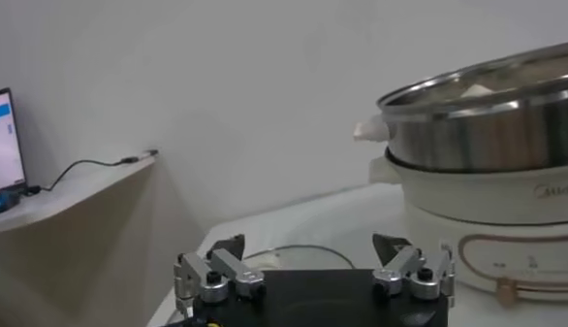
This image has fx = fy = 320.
range delta the point at x=350, y=128 minus the steamer @ x=493, y=130 - 46 cm
the lid @ x=290, y=255 distance from lens - 55 cm
distance from camera to the point at x=237, y=121 - 75 cm
depth at the point at x=150, y=234 - 84 cm
the point at x=18, y=297-the point at x=110, y=90 closer to camera - the point at x=110, y=90
farther one between the point at x=488, y=79 and the point at x=414, y=19 - the point at x=414, y=19
